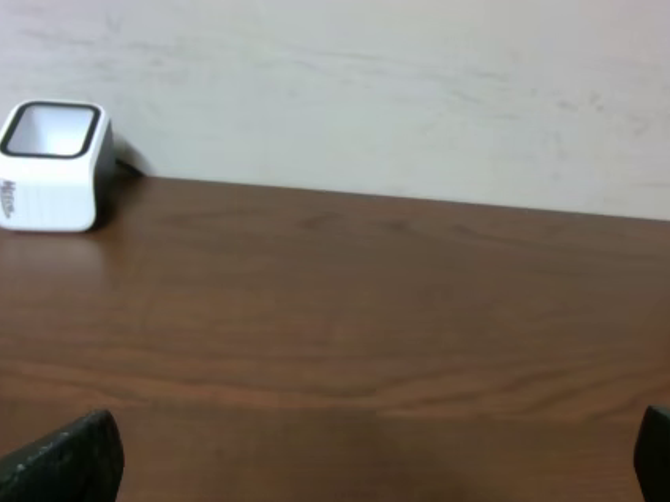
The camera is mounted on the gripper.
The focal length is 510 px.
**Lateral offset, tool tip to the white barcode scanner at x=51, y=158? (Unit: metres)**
Left: 0.270m.

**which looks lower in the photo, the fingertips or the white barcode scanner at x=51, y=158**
The fingertips.

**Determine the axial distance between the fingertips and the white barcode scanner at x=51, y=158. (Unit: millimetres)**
About 352mm.

